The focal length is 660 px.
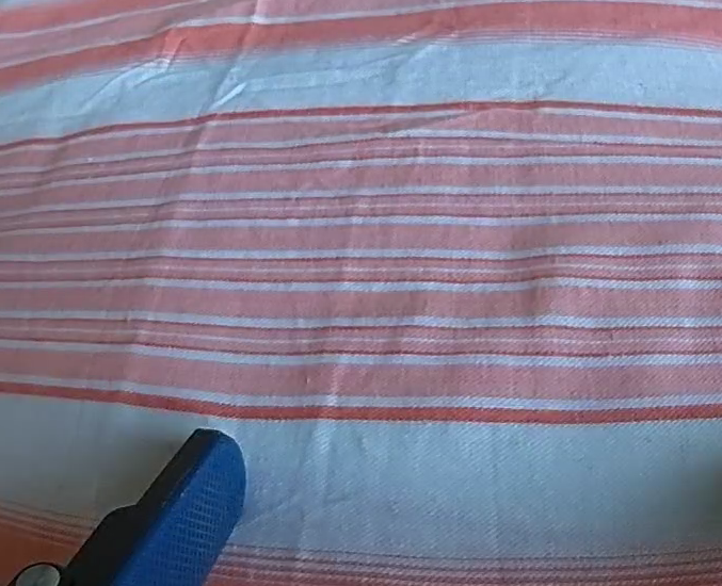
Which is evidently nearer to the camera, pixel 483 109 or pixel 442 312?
pixel 442 312

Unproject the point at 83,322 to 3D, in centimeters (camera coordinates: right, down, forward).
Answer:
(-6.6, 0.7, 14.5)

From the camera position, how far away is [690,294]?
0.119 m

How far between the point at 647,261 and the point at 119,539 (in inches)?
4.32

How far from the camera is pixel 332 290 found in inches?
5.37

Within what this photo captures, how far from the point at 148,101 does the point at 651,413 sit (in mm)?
159

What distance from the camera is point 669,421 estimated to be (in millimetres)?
107

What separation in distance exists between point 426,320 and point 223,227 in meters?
0.055

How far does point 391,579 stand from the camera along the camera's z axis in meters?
0.103

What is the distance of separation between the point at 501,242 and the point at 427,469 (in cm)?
5.0

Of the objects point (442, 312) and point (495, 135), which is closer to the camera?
point (442, 312)

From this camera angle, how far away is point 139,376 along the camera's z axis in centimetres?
13.4

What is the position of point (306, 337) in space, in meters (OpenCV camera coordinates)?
(-0.011, 0.009, 0.132)

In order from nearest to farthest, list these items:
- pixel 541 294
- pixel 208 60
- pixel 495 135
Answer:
pixel 541 294
pixel 495 135
pixel 208 60

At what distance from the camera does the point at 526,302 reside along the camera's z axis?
126mm

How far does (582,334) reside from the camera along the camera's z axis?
4.72 inches

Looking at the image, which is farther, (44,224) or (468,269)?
(44,224)

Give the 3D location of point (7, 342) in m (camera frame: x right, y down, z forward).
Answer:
(-0.089, 0.013, 0.147)

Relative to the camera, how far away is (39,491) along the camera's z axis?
12.4 cm

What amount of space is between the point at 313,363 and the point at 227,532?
0.121ft

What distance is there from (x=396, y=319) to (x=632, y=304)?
4.7 cm

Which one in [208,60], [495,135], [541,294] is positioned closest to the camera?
[541,294]

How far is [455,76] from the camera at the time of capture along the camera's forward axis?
165 millimetres
